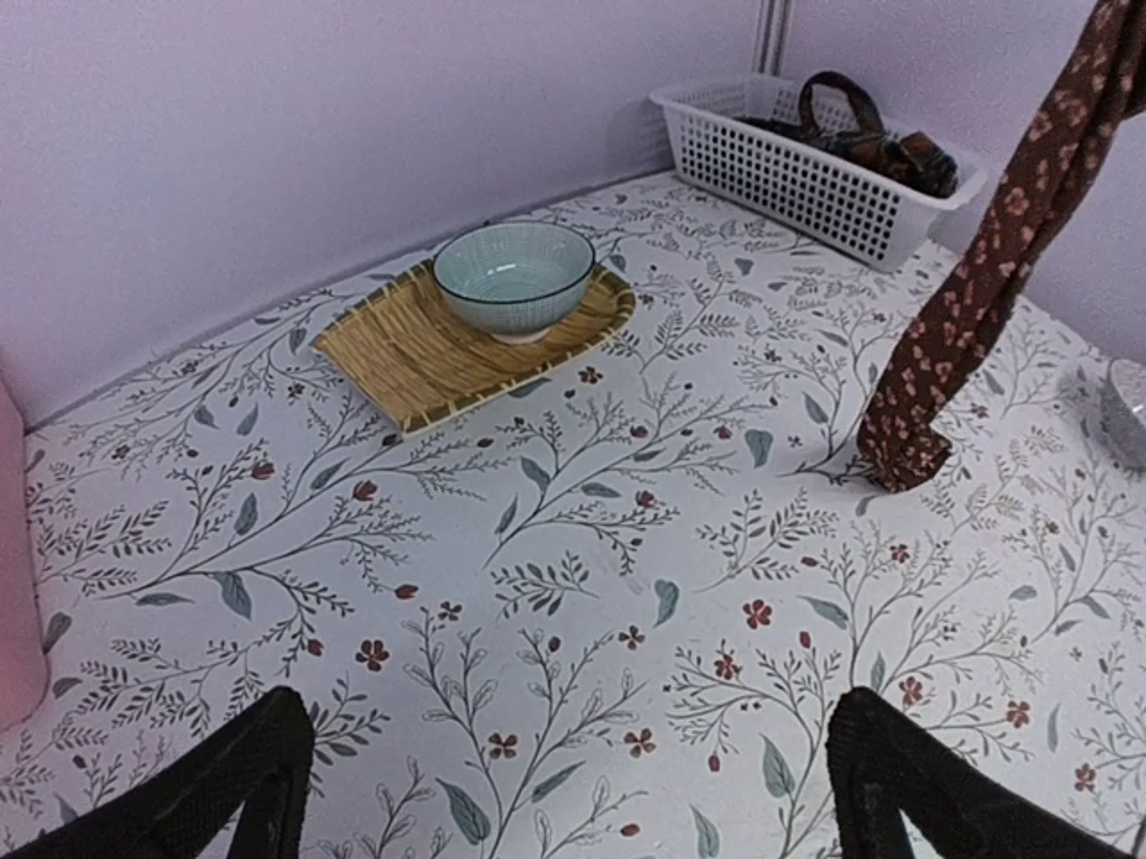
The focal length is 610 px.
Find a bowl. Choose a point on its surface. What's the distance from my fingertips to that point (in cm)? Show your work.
Where the fingertips would meet: at (569, 729), depth ~ 9.4 cm
Bowl: at (514, 276), depth ~ 44.5 cm
Forward = object depth - fingertip depth = 44.5 - 9.4 = 35.1 cm
Right of the fingertips ~ -3.9 cm
Down from the fingertips ~ -15.9 cm
Total distance = sqrt(forward**2 + right**2 + down**2) = sqrt(35.1**2 + (-3.9)**2 + (-15.9)**2) = 38.7 cm
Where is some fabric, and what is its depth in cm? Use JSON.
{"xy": [924, 365], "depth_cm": 26.7}
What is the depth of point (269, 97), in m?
0.397
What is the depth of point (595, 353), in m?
0.444
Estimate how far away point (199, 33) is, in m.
0.329
